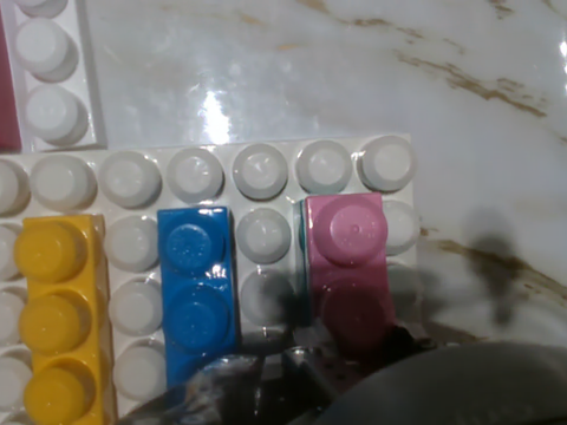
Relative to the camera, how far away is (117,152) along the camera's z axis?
244mm

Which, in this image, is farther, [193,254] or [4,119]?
[4,119]

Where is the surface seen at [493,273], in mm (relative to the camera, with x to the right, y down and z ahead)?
(116, 34, 303)

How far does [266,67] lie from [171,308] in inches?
5.71

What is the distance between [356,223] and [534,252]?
15.5 cm

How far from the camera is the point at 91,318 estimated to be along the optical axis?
234 mm

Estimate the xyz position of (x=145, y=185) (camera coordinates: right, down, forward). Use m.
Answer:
(-0.063, -0.012, 0.242)

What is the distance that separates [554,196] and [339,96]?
0.132 meters

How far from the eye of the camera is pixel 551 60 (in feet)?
0.992

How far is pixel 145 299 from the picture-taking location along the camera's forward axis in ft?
0.793

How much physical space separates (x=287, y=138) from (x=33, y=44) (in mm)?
133

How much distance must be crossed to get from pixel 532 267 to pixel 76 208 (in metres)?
0.245

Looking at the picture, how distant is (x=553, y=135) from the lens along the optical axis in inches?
11.95

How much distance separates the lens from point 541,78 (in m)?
0.302

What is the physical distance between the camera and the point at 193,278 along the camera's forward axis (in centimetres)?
22.4

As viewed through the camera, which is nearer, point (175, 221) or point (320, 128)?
point (175, 221)

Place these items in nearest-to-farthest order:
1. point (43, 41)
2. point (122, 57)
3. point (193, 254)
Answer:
point (193, 254) < point (43, 41) < point (122, 57)

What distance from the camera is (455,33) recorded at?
0.978 ft

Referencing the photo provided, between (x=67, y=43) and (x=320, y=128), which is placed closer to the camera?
(x=67, y=43)

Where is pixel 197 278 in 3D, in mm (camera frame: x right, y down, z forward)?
(-36, 28, 224)

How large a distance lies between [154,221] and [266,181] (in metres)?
0.061

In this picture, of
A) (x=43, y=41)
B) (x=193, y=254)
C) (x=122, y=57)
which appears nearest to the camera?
(x=193, y=254)

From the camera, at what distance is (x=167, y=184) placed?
0.820 ft
